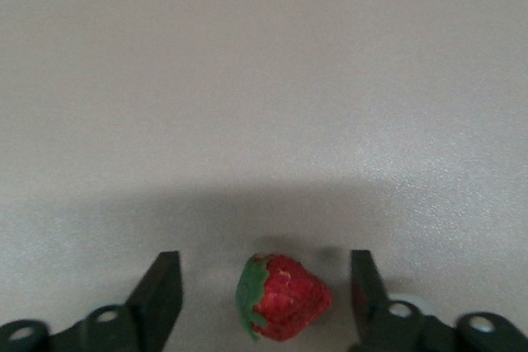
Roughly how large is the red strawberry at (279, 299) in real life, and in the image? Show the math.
Physical size ≈ 3.2 cm
Edges: (247, 261), (303, 328)
Apparent size = √((303 - 247)² + (328 - 261)²) = 87 px
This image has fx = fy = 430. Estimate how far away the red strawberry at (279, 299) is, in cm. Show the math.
Distance = focal length · physical size / apparent size = 430 · 3.2 / 87 = 15.8 cm
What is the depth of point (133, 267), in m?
0.18
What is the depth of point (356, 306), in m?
0.14
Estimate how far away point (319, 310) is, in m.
0.16
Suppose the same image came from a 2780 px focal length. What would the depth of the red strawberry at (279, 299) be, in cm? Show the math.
Distance = focal length · physical size / apparent size = 2780 · 3.2 / 87 = 102.3 cm
